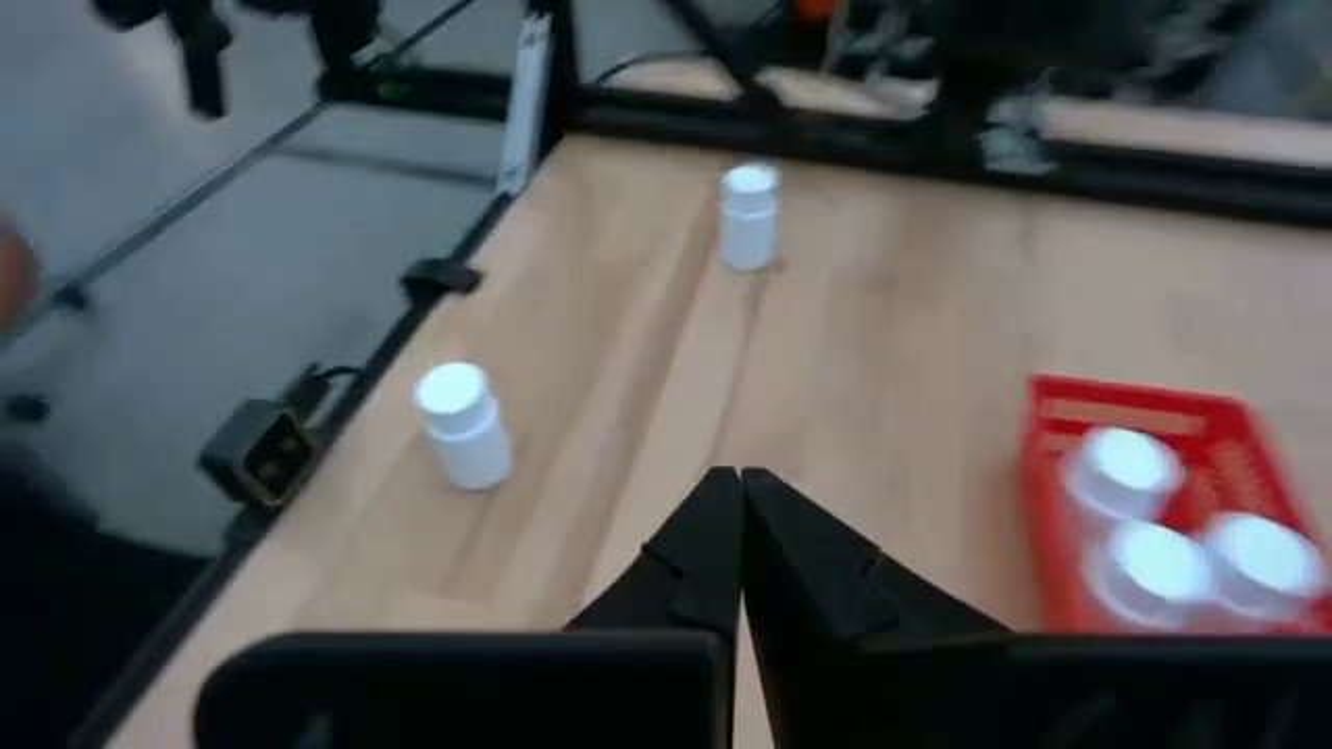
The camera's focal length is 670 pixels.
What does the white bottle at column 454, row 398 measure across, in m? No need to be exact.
approx. 0.04 meters
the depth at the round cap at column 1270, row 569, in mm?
approx. 269 millimeters
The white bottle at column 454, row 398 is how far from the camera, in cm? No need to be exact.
approx. 35 centimeters
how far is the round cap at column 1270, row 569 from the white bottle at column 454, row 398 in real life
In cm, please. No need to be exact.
approx. 37 centimeters
